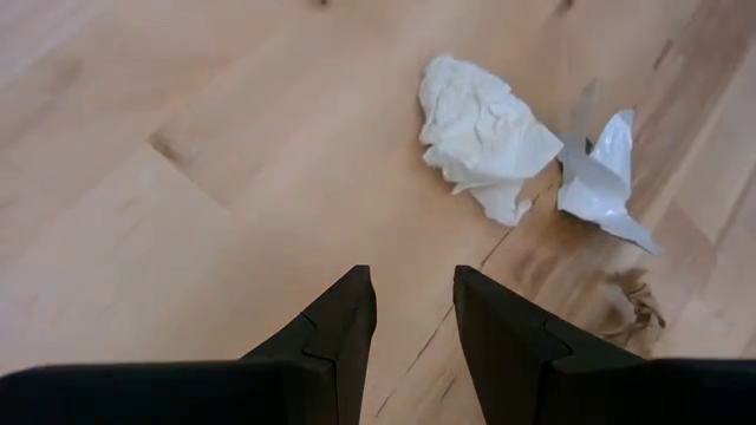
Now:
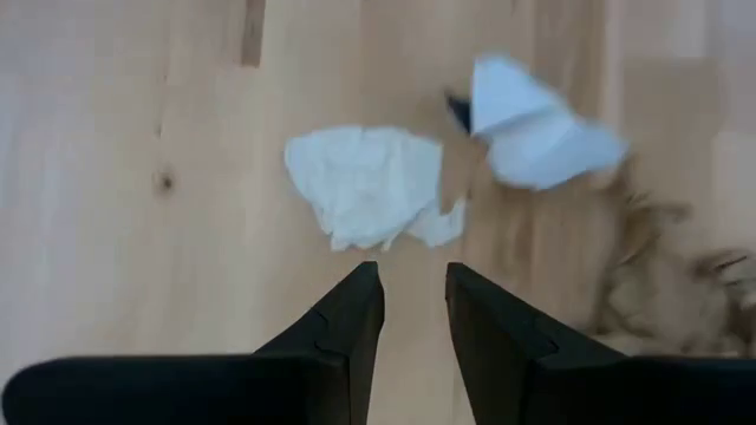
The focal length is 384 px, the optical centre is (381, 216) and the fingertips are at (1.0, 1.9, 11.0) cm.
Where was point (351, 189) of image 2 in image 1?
[472, 123]
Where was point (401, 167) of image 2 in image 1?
[522, 137]
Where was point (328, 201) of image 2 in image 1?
[448, 119]
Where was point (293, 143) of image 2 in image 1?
[447, 58]
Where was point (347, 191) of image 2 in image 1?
[468, 123]
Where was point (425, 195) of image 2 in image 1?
[528, 171]
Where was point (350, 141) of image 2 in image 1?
[498, 90]
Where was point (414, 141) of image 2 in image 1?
[542, 127]
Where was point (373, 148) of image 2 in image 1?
[512, 108]
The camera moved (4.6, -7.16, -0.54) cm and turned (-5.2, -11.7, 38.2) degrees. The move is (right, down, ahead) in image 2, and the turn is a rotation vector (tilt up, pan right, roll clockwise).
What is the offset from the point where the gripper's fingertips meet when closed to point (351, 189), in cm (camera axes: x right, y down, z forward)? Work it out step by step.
In image 1: (472, 123)
Lens distortion: small
Without the rotation = (472, 123) rotated by (5.2, 11.7, -38.2) degrees = (460, 15)
Parallax in y = 15 - 189 = -174 px
Pixels from centre = 15 - 216 = -201 px
Depth = (focal length * move down - pixels from centre * move ahead) / parallax = (384 * (-7.16) - (-201) * (-0.54)) / (-174) = (-2749.44 - 108.54) / (-174) = -2857.98 / (-174) = 16.4 cm
Right of the camera = (x - centre x) * depth / focal length = (351 - 381) * 16.4 / 384 = -1.3 cm
Down from the camera = (y - centre y) * depth / focal length = (189 - 216) * 16.4 / 384 = -1.2 cm
From the fingertips = (right, down, depth) - fingertips = (-1.3, -1.2, 16.4) - (1.0, 1.9, 11.0) = (-2.3, -3.1, 5.4) cm
Is that point where the fingertips would close? no
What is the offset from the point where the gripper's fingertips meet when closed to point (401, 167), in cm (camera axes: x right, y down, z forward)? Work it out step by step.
In image 1: (522, 137)
Lens distortion: small
Without the rotation = (522, 137) rotated by (5.2, 11.7, -38.2) degrees = (515, -13)
Parallax in y = -13 - 167 = -180 px
Pixels from centre = -13 - 216 = -229 px
Depth = (focal length * move down - pixels from centre * move ahead) / parallax = (384 * (-7.16) - (-229) * (-0.54)) / (-180) = (-2749.44 - 123.66) / (-180) = -2873.1 / (-180) = 16.0 cm
Right of the camera = (x - centre x) * depth / focal length = (401 - 381) * 16.0 / 384 = 0.8 cm
Down from the camera = (y - centre y) * depth / focal length = (167 - 216) * 16.0 / 384 = -2.0 cm
From the fingertips = (right, down, depth) - fingertips = (0.8, -2.0, 16.0) - (1.0, 1.9, 11.0) = (-0.2, -3.9, 5.0) cm
Is that point where the fingertips would close? no
